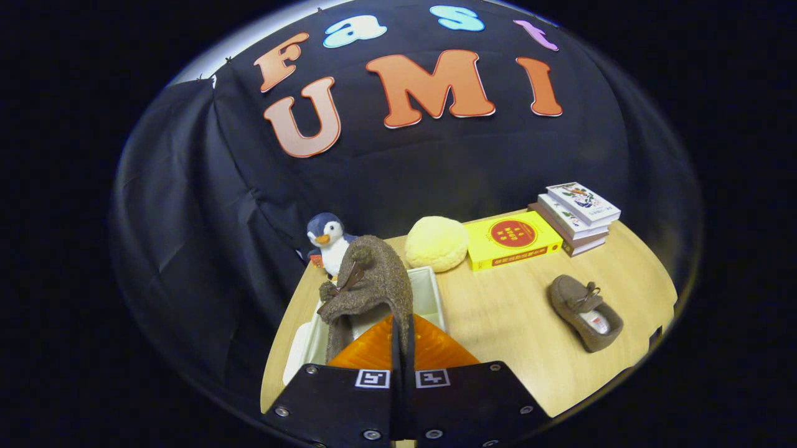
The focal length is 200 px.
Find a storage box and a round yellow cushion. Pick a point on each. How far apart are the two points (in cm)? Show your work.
Storage box: pixel (308, 346), depth ≈ 22.3 cm
Round yellow cushion: pixel (436, 246), depth ≈ 46.4 cm
Gap across the image ≈ 25.5 cm
Depth gap = 46.4 − 22.3 = 24.1 cm
Straight-line distance = √(gap across the image² + depth gap²) = √(25.5² + 24.1²) = 35.1 cm
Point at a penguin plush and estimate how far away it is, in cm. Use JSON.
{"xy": [327, 237], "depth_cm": 50.6}
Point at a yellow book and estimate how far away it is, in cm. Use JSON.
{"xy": [513, 238], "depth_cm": 50.3}
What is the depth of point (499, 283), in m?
0.436
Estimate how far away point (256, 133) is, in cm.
58.3
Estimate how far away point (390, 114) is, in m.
0.545
